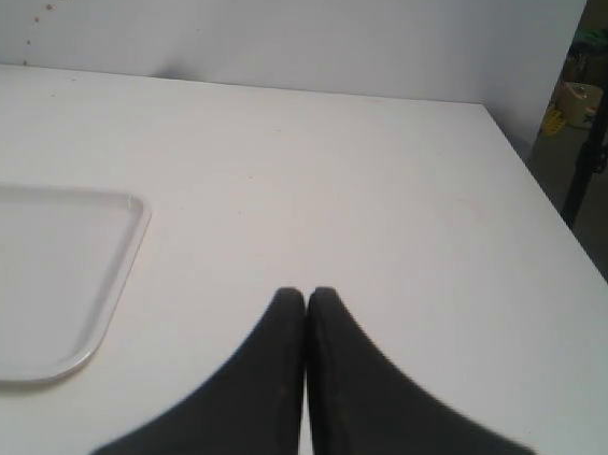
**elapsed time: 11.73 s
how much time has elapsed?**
11.73 seconds have elapsed.

**Hey, which is nearer the camera, point (139, 69) or the tray seen at (29, 281)?**
The tray seen at (29, 281) is the nearer one.

**Tell me how far into the scene the spot seen at (599, 130) sits, measured from the camera. Report lengths in centimetres.**
The camera is 73.1 centimeters from the spot seen at (599, 130).

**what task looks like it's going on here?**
it's not clear, since the gripper is just over a mostly empty table and isn't visibly handling anything.

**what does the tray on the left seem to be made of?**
probably plastic, but hard to be sure

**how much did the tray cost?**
can't tell from the photo

